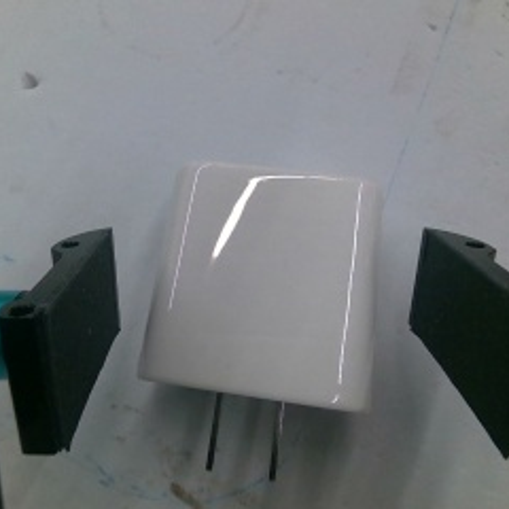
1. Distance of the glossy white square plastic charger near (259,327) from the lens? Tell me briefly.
8.9 cm.
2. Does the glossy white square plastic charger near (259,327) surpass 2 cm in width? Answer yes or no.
yes
